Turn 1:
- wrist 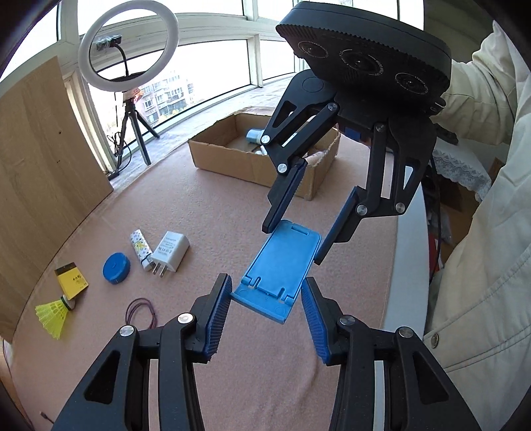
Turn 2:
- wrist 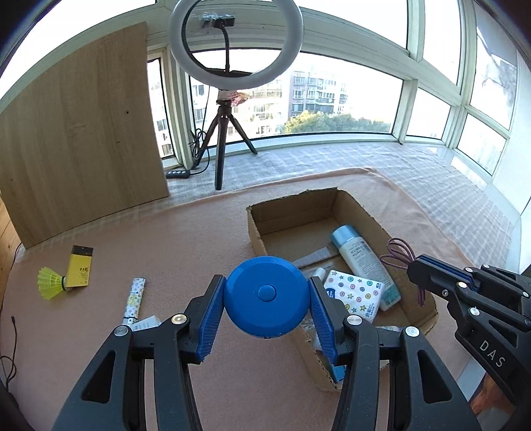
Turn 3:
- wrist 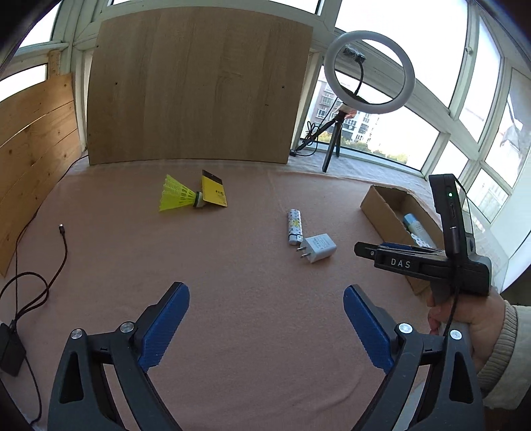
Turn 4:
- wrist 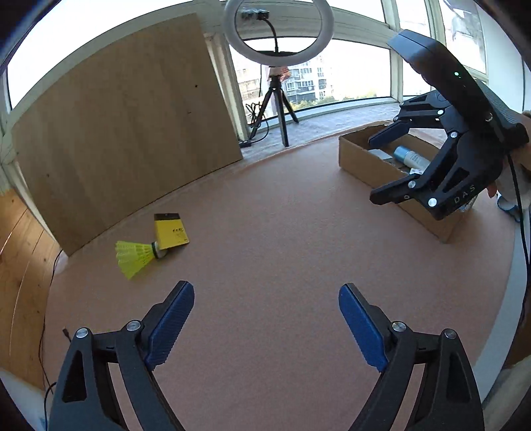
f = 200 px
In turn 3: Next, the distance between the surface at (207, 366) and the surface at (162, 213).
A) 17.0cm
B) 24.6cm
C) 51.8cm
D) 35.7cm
B) 24.6cm

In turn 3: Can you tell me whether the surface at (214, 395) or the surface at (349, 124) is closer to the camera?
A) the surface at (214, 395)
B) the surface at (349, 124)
A) the surface at (214, 395)

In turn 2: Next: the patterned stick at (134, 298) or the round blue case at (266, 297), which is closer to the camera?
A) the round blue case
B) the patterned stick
A) the round blue case

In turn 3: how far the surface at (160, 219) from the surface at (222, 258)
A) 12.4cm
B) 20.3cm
A) 12.4cm

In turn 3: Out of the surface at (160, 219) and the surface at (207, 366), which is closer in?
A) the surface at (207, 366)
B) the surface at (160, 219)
A) the surface at (207, 366)

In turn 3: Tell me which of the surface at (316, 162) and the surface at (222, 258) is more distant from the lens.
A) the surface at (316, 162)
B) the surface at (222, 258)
A) the surface at (316, 162)

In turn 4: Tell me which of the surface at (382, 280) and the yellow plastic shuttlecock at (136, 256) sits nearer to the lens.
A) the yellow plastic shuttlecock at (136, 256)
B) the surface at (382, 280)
B) the surface at (382, 280)

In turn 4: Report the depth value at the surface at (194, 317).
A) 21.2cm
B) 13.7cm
A) 21.2cm

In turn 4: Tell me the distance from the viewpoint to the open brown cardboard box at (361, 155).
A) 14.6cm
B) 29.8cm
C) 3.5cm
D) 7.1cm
B) 29.8cm

